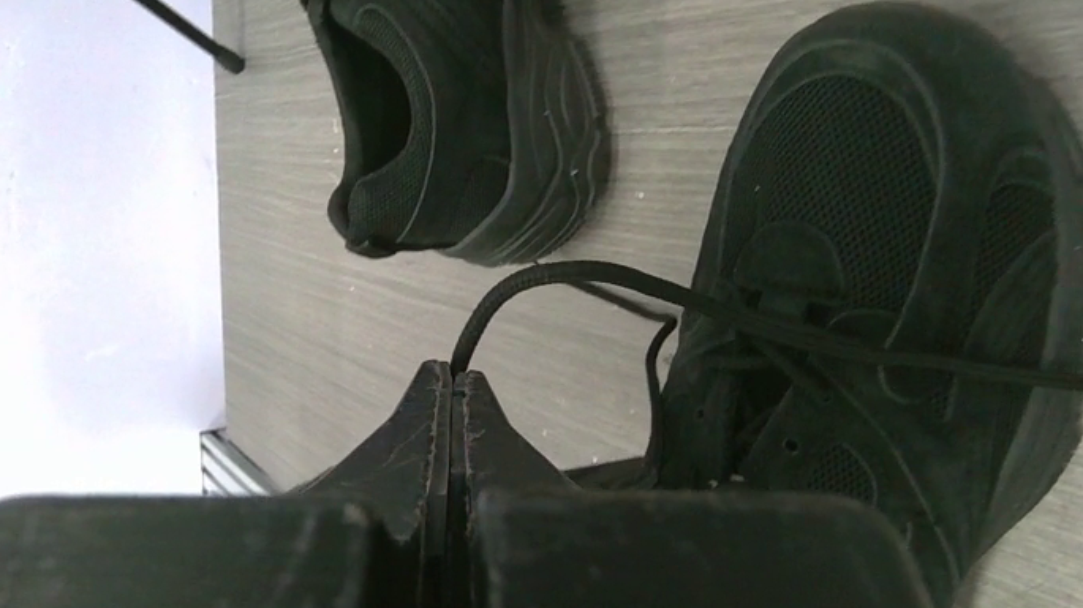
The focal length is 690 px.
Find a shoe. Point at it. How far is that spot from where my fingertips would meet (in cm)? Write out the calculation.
Where the fingertips would meet: pixel (452, 379), depth ≈ 14.9 cm
Shoe: pixel (898, 300), depth ≈ 17.0 cm
Ahead = object depth - fingertip depth = 17.0 - 14.9 = 2.1 cm
Right of the fingertips ≈ 11.2 cm
Down from the fingertips ≈ -1.7 cm
Distance = √(ahead² + right² + down²) = √(2.1² + 11.2² + (-1.7)²) = 11.5 cm
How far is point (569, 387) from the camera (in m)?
0.347
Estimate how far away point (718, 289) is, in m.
0.206
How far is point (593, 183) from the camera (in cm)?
30.4
